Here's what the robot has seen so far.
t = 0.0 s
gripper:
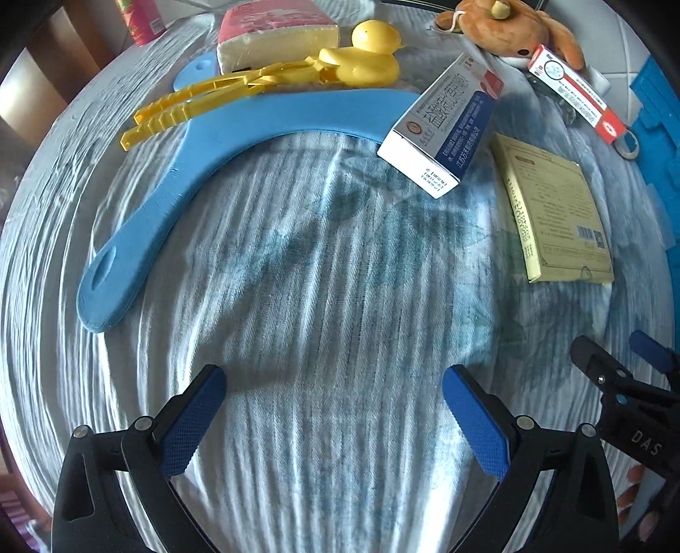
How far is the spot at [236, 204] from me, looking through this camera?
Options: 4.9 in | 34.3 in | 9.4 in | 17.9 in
4.9 in

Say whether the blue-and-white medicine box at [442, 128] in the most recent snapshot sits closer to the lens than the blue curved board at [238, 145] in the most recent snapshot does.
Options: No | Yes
Yes

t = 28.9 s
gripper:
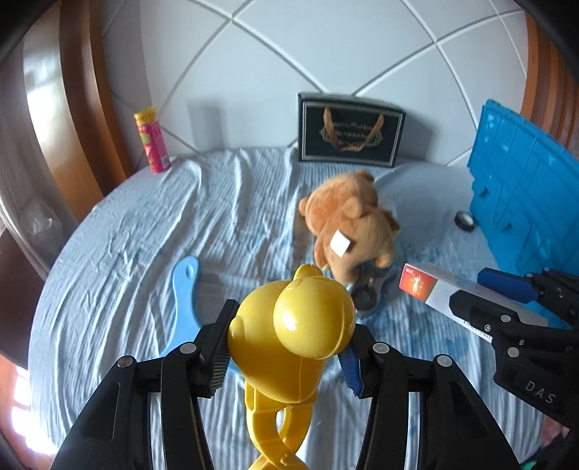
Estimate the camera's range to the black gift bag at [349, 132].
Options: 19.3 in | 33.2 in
19.3 in

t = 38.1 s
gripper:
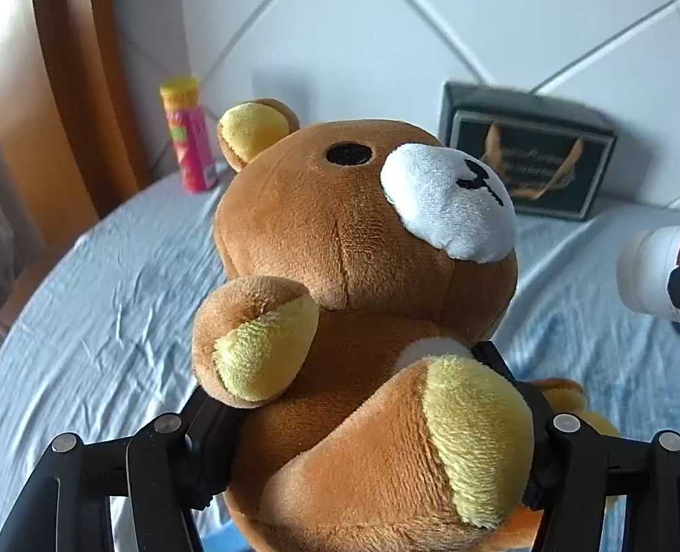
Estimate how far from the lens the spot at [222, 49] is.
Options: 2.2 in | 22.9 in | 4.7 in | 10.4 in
22.9 in

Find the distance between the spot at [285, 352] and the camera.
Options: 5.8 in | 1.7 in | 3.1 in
3.1 in

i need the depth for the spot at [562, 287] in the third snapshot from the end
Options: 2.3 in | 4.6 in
4.6 in

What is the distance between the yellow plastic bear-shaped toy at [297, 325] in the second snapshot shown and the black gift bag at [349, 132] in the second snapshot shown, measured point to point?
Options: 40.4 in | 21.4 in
21.4 in

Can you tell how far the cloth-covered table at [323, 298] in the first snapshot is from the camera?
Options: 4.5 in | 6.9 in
4.5 in

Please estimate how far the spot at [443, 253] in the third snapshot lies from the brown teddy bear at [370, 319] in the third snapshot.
1.0 in

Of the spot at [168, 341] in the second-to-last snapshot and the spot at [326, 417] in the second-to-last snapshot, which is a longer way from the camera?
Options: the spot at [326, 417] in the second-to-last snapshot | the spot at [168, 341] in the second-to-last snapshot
the spot at [168, 341] in the second-to-last snapshot

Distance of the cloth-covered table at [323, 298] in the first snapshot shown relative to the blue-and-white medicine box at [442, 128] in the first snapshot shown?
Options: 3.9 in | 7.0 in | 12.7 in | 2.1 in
3.9 in

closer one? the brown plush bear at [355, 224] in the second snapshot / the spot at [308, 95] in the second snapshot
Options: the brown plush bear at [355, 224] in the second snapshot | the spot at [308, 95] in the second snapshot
the brown plush bear at [355, 224] in the second snapshot

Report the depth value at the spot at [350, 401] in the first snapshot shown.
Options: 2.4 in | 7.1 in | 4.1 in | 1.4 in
4.1 in

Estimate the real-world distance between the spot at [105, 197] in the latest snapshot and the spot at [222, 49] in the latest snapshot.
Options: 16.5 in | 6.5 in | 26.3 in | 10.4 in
16.5 in

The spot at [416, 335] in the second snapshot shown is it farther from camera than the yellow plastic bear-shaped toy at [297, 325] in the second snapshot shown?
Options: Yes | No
Yes

